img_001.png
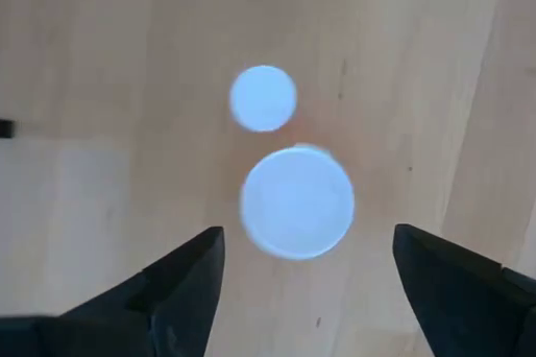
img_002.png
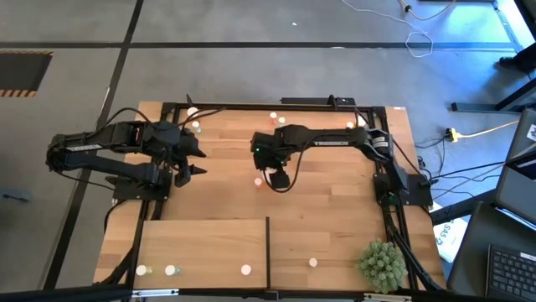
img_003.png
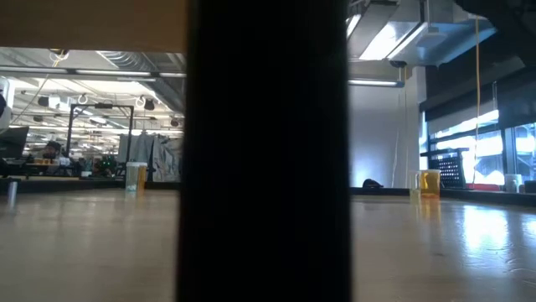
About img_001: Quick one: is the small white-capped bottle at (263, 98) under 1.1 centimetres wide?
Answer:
no
